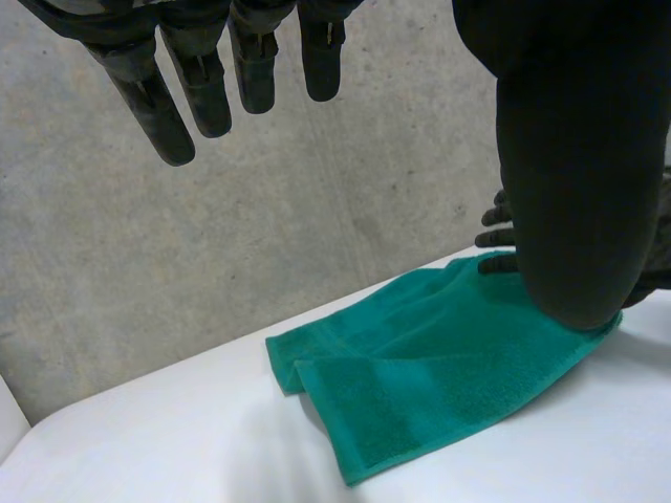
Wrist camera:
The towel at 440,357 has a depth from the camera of 40.1 centimetres.
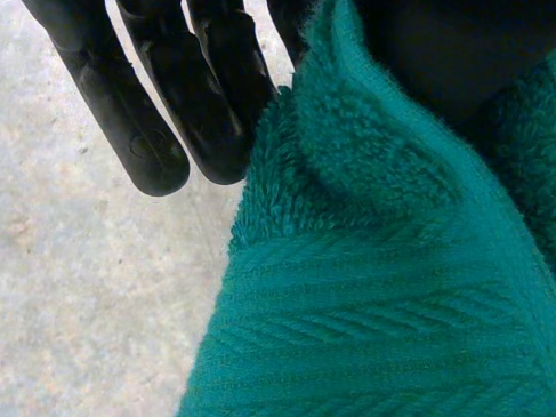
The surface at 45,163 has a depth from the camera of 63.6 centimetres.
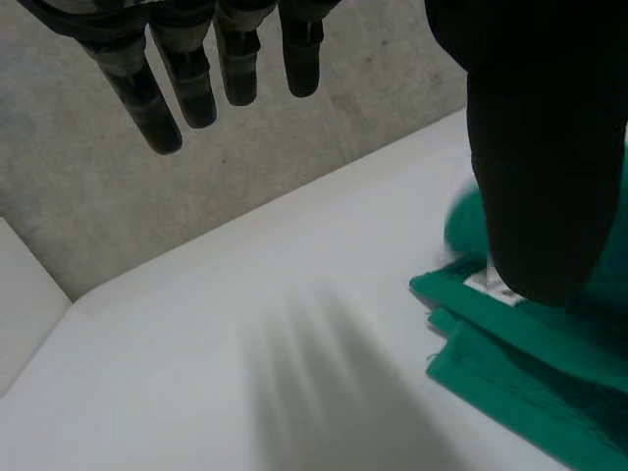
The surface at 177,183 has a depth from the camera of 67.1 centimetres.
